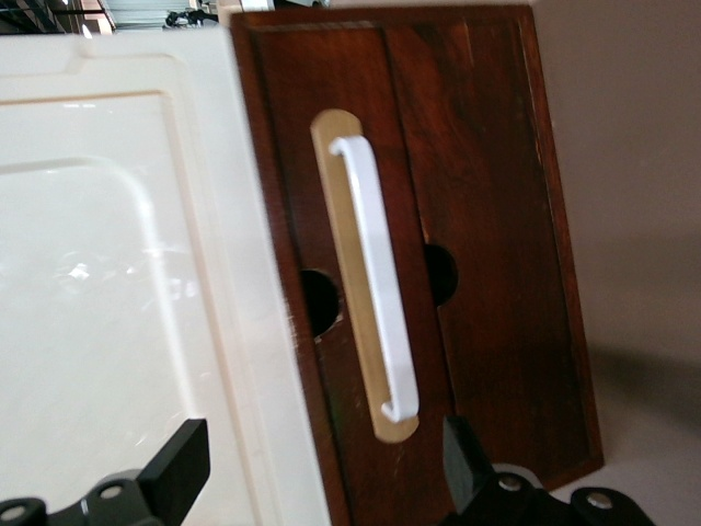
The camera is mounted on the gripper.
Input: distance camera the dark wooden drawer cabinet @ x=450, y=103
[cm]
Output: 27.7 centimeters
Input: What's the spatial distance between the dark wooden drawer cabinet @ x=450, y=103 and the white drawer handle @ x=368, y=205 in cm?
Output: 10.4 centimeters
